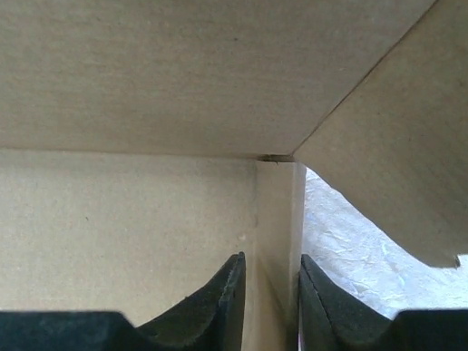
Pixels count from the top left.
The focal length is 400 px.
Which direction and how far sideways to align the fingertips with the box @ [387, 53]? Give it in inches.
1.1 in to the right

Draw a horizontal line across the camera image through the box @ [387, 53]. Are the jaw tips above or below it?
below

